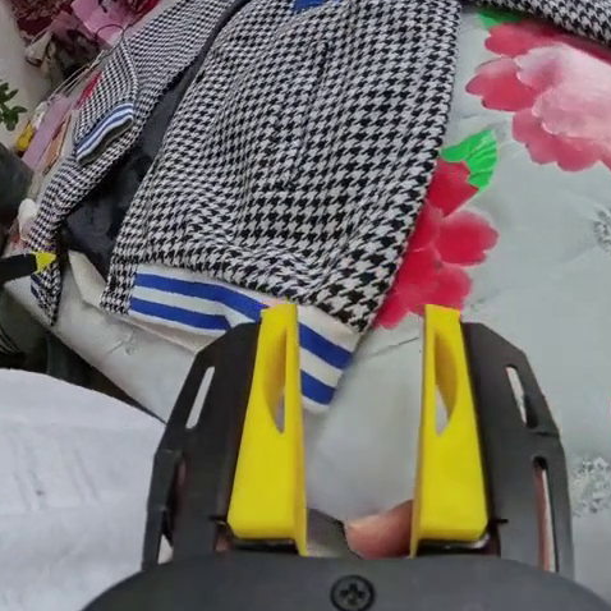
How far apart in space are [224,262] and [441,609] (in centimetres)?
27.3

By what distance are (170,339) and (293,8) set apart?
434 mm

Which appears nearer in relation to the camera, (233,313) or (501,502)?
(501,502)

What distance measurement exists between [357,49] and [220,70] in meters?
0.20

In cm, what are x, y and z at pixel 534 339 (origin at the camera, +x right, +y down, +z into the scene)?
(13.3, 1.9, 18.1)

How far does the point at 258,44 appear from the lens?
0.39m

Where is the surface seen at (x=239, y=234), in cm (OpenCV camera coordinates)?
(-5.7, -6.1, 30.4)

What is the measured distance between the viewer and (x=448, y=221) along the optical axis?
0.23m

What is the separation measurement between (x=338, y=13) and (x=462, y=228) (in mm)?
272

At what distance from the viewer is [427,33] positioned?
0.25 metres

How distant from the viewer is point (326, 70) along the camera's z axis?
301 millimetres

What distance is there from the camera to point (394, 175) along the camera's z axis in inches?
9.32

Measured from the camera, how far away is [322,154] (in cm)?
27.4

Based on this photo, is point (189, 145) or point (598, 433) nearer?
point (598, 433)

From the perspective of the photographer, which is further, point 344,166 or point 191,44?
point 191,44

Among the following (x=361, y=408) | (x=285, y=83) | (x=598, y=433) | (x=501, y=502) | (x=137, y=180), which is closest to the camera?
(x=501, y=502)

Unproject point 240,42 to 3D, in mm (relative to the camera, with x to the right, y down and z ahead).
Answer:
(-90, -338, 394)

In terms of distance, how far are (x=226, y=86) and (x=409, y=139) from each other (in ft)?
0.91

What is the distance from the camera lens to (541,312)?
0.18m

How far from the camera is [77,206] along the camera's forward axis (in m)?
0.48

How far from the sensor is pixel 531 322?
185 millimetres

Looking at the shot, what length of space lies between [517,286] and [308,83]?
0.849ft

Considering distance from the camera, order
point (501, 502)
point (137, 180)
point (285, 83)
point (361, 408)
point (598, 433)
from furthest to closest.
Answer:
point (137, 180) → point (285, 83) → point (361, 408) → point (598, 433) → point (501, 502)
